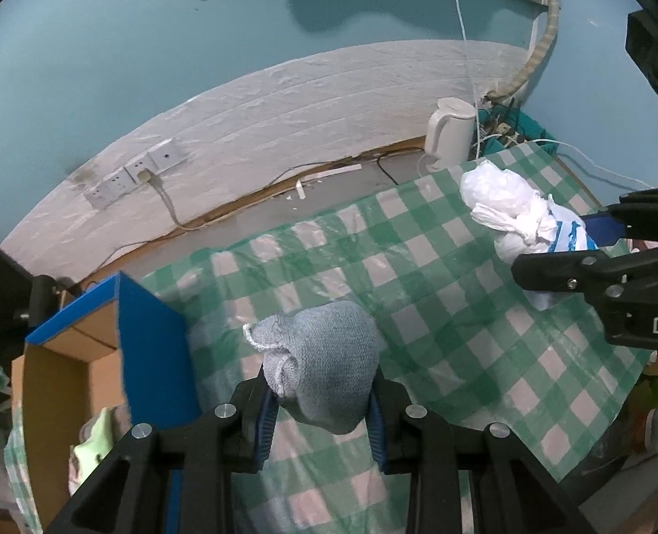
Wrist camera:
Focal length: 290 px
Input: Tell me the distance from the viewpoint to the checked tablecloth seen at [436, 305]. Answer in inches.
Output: 11.3
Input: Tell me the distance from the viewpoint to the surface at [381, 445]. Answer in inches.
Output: 2.7
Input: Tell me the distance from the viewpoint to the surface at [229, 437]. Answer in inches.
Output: 2.6
